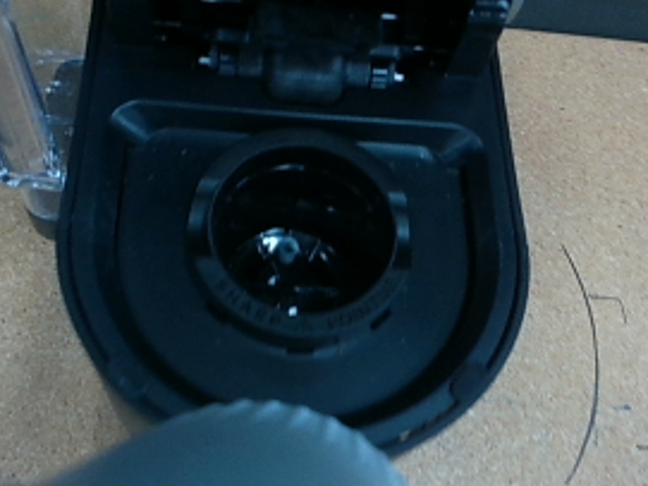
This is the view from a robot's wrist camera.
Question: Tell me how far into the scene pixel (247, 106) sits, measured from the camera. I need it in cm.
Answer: 19.9 cm

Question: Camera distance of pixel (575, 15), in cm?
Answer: 58.0 cm

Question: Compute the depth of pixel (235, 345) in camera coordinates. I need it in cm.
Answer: 18.0 cm

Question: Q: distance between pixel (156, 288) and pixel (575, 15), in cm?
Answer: 50.3 cm

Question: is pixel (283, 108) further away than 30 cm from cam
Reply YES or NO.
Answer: NO

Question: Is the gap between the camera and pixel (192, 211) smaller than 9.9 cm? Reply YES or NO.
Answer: NO

